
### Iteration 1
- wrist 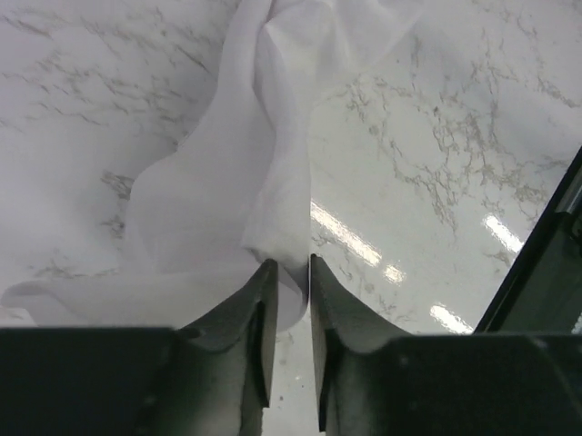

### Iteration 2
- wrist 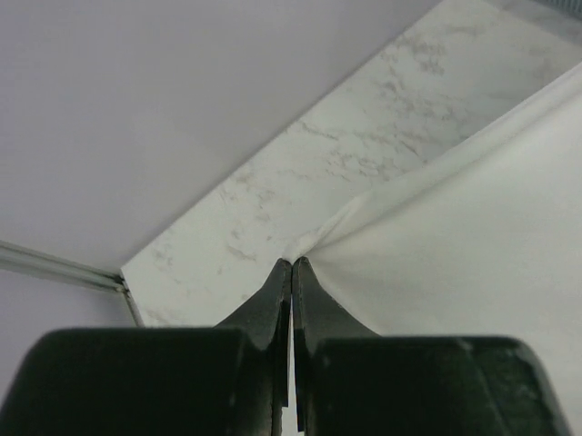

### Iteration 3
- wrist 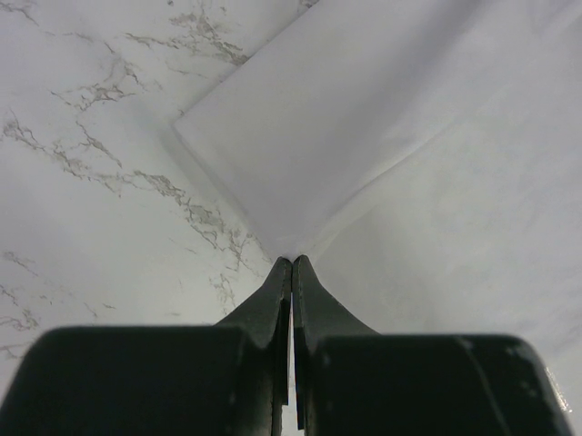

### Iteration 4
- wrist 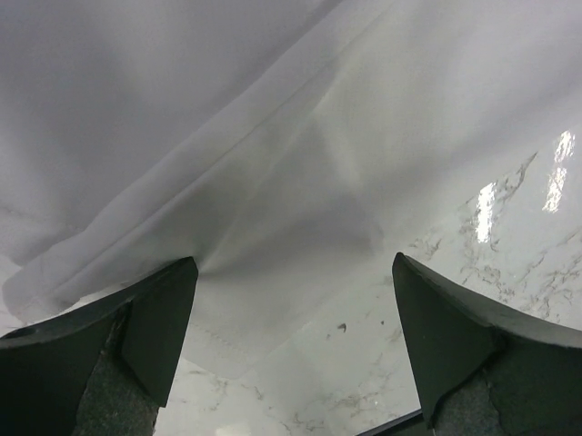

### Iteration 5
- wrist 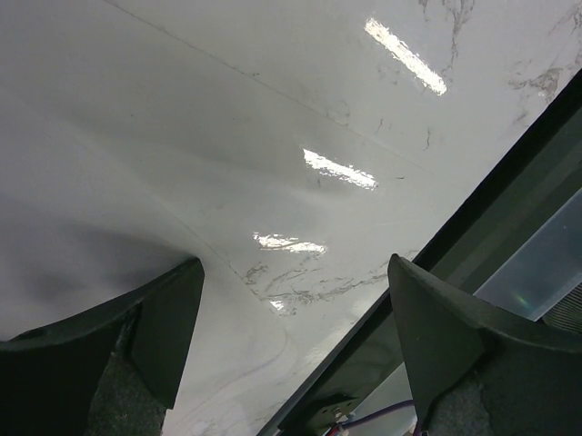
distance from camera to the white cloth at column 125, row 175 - 4.4 inches
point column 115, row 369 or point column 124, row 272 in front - point column 115, row 369
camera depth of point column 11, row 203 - 3.9 inches
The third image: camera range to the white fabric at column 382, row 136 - 9.0 inches
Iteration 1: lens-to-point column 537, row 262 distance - 20.2 inches
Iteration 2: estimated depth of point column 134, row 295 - 27.8 inches
